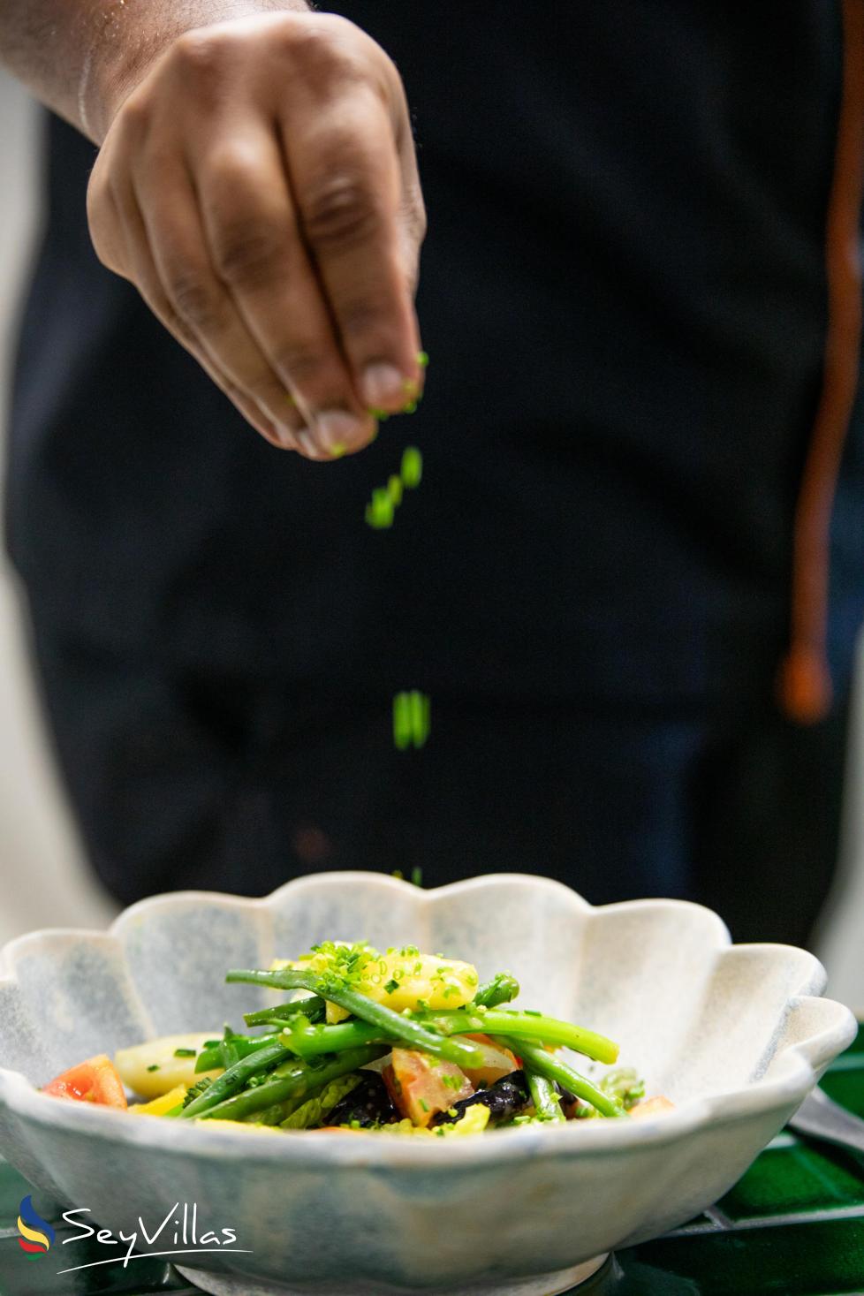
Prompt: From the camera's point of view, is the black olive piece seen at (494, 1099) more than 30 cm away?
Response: yes

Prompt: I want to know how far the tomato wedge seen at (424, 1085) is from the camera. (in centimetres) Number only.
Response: 53.2

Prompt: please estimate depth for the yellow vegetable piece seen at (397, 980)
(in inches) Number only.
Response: 21.8

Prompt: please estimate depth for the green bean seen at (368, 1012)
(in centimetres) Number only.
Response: 54.0

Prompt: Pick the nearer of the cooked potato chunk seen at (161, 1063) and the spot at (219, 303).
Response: spot at (219, 303)

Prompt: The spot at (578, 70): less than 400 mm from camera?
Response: no

